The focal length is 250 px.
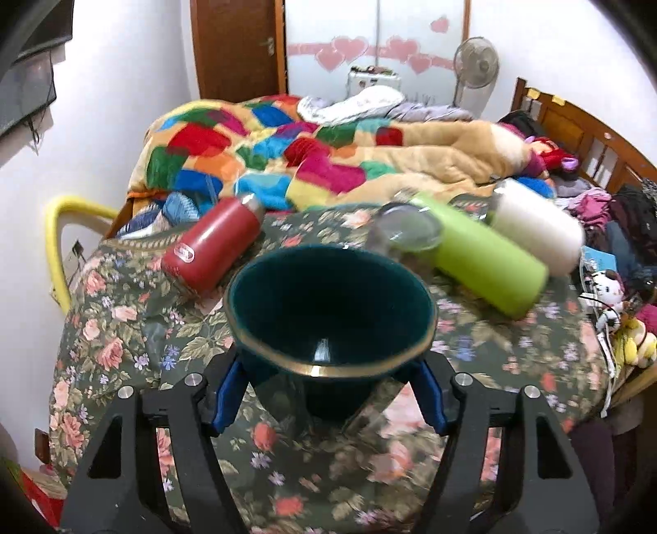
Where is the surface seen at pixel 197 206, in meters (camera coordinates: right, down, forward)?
(-0.282, -0.125, 0.477)

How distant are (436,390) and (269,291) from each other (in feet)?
0.238

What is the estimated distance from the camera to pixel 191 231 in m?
0.223

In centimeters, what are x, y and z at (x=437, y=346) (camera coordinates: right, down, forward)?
(9.7, 7.3, 20.4)

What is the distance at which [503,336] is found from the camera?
203mm

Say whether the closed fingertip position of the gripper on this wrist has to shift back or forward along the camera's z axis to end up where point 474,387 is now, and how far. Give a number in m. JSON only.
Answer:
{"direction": "back", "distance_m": 0.069}

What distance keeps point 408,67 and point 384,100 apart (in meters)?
1.344

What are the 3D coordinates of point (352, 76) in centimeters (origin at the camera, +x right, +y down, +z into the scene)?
(15.7, -129.5, 137.9)

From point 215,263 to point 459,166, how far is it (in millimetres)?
604

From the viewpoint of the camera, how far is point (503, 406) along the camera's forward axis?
0.056 metres

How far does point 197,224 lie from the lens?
22.9 cm

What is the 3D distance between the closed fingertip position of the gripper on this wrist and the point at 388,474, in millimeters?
131

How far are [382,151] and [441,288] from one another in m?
0.495

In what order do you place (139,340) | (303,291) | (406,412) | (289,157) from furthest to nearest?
(289,157) > (139,340) > (406,412) > (303,291)

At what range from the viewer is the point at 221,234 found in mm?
233

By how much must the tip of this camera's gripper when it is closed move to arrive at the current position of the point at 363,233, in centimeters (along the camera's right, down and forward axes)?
(4.0, -7.1, 16.3)

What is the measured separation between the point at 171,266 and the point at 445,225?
260 millimetres

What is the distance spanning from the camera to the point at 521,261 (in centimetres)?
18.7

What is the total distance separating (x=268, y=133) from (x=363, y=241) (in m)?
0.658

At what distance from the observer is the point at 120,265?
1.202ft

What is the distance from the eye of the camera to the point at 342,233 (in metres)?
0.292

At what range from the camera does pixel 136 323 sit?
0.255m

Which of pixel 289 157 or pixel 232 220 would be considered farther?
pixel 289 157

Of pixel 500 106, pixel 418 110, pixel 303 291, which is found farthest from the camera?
pixel 500 106

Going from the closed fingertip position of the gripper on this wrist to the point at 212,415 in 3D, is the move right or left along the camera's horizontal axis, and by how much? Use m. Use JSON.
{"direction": "left", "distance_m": 0.034}

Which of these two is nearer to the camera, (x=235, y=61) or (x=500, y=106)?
(x=500, y=106)

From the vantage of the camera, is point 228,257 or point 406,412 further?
point 228,257
